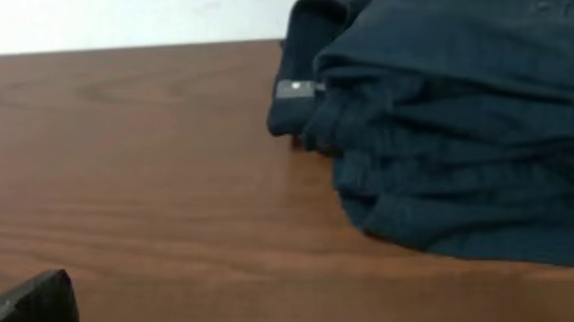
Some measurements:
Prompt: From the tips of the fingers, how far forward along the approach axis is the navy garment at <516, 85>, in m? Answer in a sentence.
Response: Along the gripper's pointing direction, the navy garment at <516, 85> lies ahead of the fingertips by 0.244 meters.

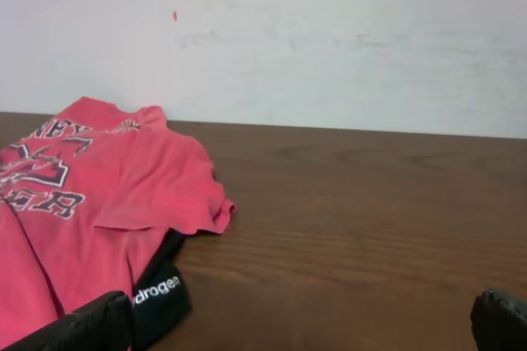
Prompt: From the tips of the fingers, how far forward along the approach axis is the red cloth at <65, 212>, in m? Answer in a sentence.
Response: Along the gripper's pointing direction, the red cloth lies ahead of the fingertips by 0.219 meters.

